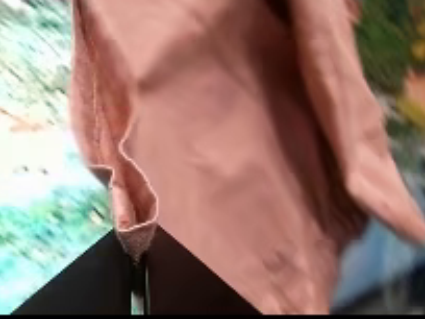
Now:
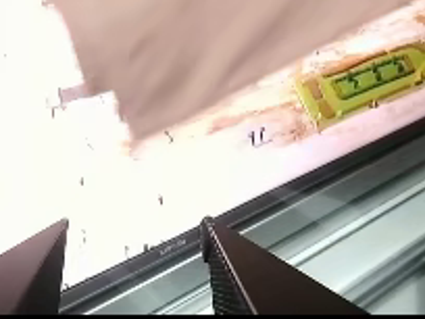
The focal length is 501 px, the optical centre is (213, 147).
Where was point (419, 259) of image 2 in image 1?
out of view
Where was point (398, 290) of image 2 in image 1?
out of view
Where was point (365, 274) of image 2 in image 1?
out of view
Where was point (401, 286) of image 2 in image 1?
out of view
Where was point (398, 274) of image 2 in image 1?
out of view
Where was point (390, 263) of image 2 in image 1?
out of view
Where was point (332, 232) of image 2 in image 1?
out of view
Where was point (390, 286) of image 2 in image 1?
out of view
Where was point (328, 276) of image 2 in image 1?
out of view
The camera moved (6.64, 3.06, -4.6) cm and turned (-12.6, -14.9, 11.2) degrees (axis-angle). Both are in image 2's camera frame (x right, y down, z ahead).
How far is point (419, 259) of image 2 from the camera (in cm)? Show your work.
In image 1: out of view, so can't triangulate
Depth by eye ≈ 44.4 cm
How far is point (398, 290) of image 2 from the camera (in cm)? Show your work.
In image 1: out of view, so can't triangulate
Depth by eye ≈ 43.9 cm
